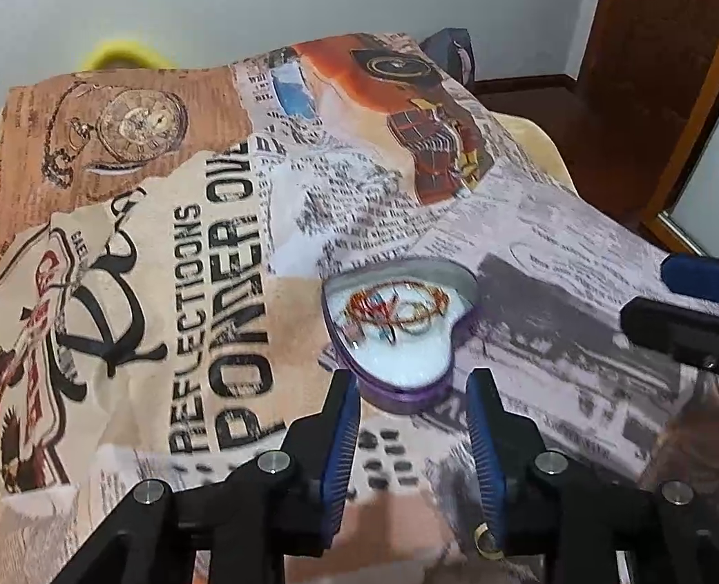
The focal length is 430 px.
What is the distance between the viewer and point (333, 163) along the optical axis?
382 millimetres

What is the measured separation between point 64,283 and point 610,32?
221.2 cm

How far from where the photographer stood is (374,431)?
0.771 feet

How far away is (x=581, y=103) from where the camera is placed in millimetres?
1837

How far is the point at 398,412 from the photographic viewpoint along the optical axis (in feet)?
0.782

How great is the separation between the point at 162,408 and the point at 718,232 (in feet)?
4.525

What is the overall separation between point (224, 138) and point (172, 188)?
0.187 meters

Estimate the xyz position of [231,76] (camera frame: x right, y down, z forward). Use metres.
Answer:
(-0.241, -0.379, 0.667)

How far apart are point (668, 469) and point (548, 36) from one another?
212.5 cm

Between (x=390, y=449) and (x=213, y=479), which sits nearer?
(x=213, y=479)

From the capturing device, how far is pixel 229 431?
227 millimetres

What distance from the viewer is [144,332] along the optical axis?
264 millimetres

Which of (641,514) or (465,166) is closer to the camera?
(641,514)

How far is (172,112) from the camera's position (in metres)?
0.499

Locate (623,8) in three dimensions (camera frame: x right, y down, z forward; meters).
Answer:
(1.166, -1.309, 1.341)

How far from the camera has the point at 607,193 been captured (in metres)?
1.362

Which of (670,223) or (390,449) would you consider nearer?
(390,449)
